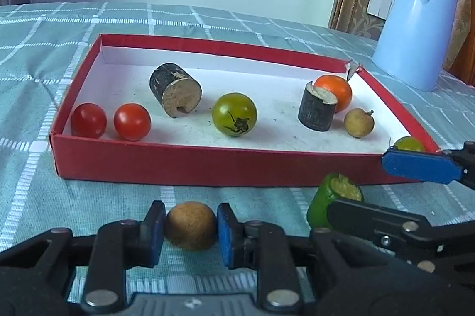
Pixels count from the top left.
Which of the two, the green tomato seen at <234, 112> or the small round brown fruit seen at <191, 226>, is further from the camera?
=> green tomato
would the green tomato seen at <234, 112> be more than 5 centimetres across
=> No.
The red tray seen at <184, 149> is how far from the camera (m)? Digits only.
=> 0.169
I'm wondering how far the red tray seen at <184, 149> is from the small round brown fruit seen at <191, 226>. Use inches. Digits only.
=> 1.9
